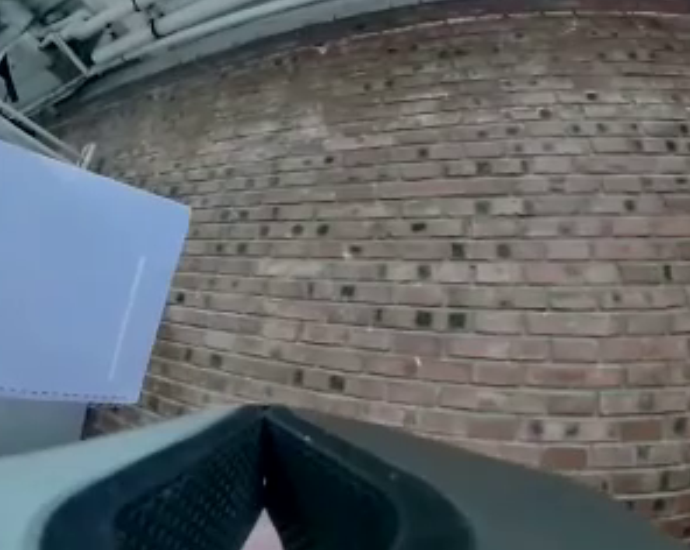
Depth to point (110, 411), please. It's roughly 1.011 m from the lens.
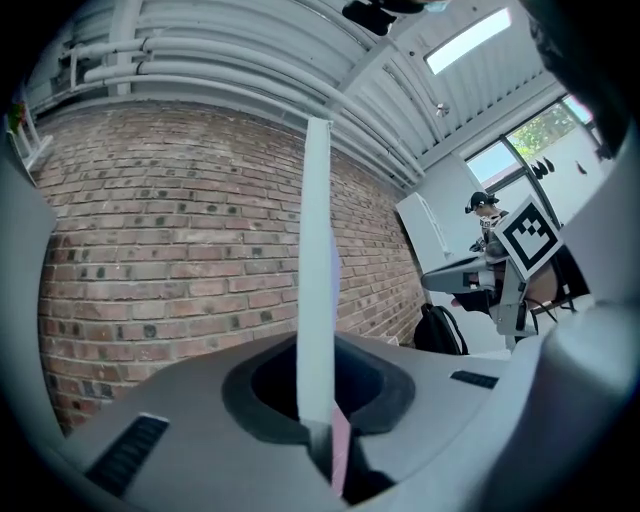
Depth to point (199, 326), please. It's roughly 0.353 m from the lens.
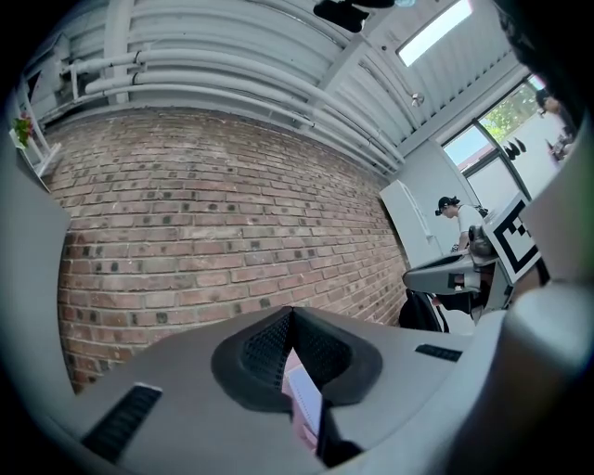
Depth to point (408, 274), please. It's roughly 0.163 m from the lens.
